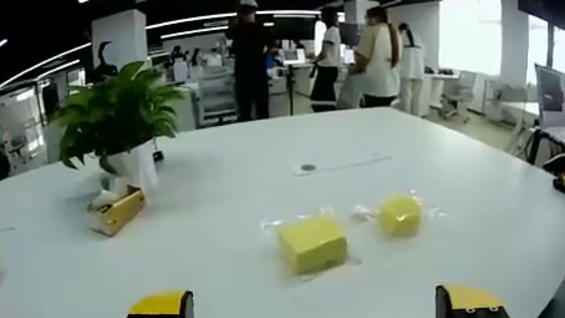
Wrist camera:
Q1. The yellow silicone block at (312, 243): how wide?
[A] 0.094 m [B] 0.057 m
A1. A

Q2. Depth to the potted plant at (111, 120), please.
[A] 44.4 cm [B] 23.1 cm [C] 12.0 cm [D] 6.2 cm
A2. A

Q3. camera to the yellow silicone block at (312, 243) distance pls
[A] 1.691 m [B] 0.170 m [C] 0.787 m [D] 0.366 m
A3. D

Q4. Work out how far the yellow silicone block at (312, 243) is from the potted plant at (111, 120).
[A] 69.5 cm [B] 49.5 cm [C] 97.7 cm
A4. B

